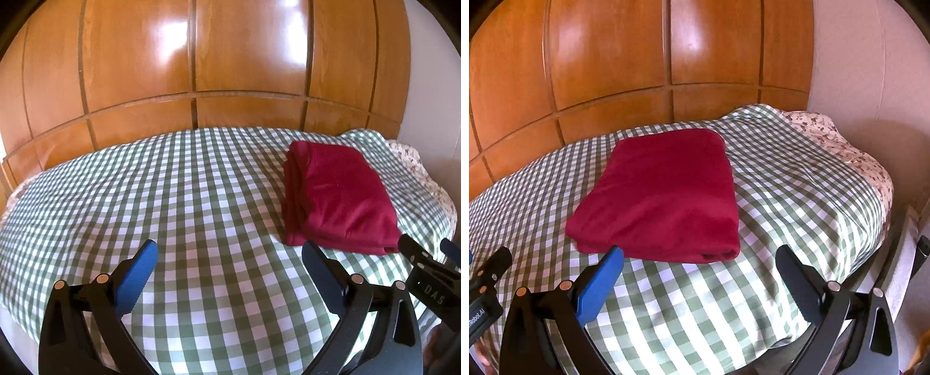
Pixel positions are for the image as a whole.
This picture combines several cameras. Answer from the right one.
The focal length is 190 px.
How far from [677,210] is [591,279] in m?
0.137

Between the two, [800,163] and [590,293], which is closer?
[590,293]

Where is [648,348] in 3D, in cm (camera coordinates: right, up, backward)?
(-5.3, -16.4, -13.3)

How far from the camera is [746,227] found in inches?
9.91

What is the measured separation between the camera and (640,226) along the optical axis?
18.5 cm

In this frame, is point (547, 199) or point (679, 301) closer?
point (679, 301)

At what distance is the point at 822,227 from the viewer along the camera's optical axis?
25.0cm

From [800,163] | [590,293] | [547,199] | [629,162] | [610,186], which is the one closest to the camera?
[590,293]

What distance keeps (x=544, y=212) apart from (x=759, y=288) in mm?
408

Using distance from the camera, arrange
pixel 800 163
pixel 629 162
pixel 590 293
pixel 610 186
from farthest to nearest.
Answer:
pixel 800 163, pixel 629 162, pixel 610 186, pixel 590 293

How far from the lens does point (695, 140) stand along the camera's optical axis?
33.7 cm

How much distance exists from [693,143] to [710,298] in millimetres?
250

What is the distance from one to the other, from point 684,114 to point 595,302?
2.208ft

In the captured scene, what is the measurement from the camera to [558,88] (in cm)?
39.3

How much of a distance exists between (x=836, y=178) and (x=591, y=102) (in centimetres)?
73.9

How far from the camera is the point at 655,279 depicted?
187 mm

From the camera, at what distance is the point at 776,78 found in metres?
0.702

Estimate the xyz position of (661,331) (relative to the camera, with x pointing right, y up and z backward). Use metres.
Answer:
(-0.039, -0.147, -0.148)

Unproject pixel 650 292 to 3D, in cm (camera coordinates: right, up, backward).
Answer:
(-5.4, -11.5, -17.7)

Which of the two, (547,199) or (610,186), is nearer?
(610,186)

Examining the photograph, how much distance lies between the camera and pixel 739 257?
0.696 ft

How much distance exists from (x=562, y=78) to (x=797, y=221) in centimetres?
70.5

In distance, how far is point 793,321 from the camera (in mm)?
168
